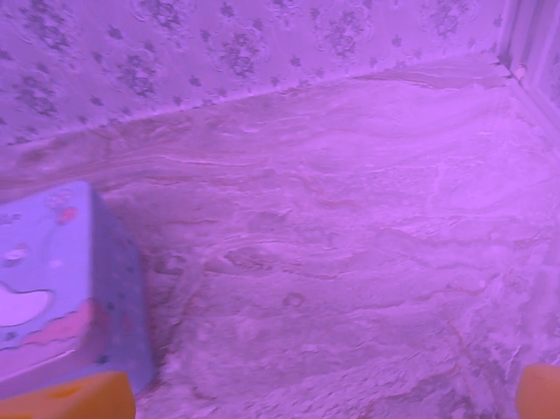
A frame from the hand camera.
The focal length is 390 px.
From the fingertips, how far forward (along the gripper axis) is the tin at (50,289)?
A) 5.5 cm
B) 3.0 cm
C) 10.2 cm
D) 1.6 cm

C)

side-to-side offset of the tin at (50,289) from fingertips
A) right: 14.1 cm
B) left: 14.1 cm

B)

